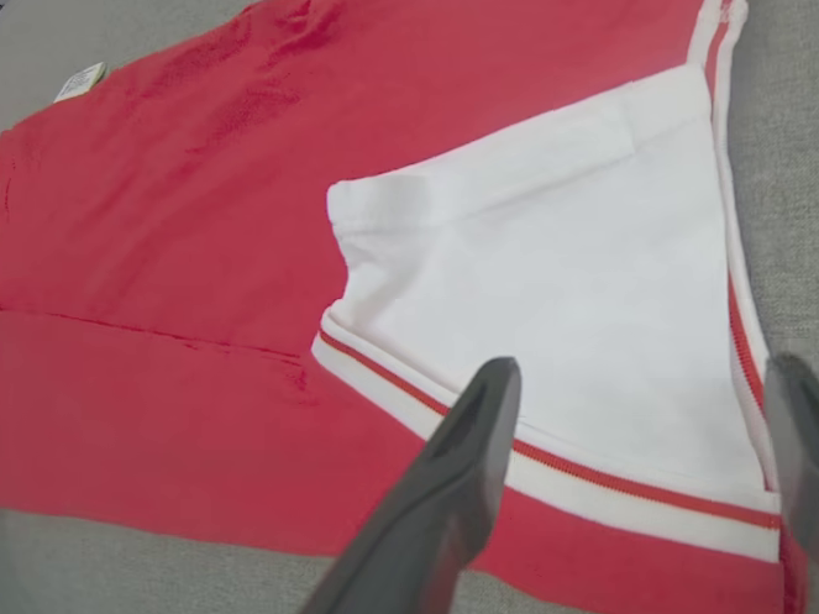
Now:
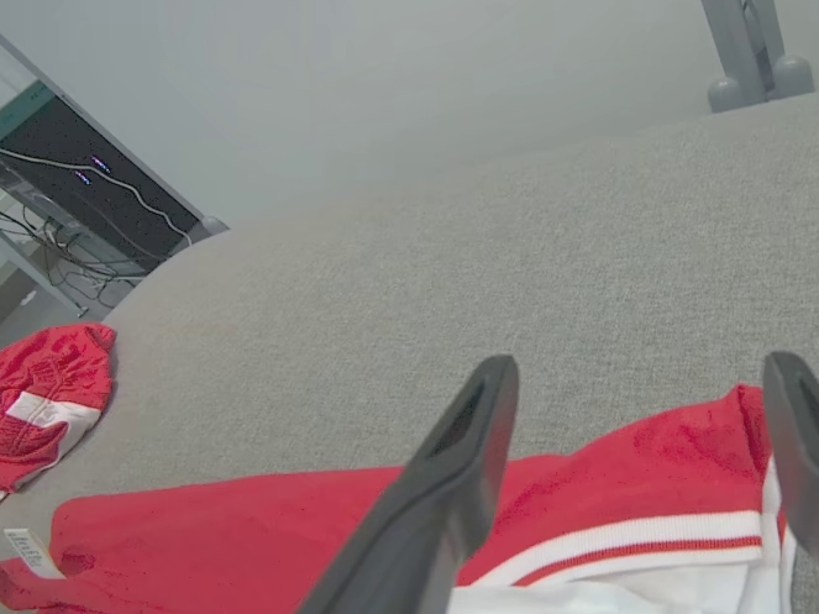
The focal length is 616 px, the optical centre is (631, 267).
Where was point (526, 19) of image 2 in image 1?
out of view
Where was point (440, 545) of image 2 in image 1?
on the gripper
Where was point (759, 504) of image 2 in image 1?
[697, 67]
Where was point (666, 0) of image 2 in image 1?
out of view
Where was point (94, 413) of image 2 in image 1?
out of view
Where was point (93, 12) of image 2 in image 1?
out of view
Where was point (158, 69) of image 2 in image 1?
out of view
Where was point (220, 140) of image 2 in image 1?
out of view
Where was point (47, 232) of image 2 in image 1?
out of view
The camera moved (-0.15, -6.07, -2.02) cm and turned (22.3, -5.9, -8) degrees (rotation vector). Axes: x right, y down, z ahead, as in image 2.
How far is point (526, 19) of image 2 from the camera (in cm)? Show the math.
Match in image 1: out of view, so can't triangulate
Depth ≈ 69.5 cm
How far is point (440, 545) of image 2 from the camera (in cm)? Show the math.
Match in image 1: it moves with the camera, so can't triangulate
Depth ≈ 7.4 cm
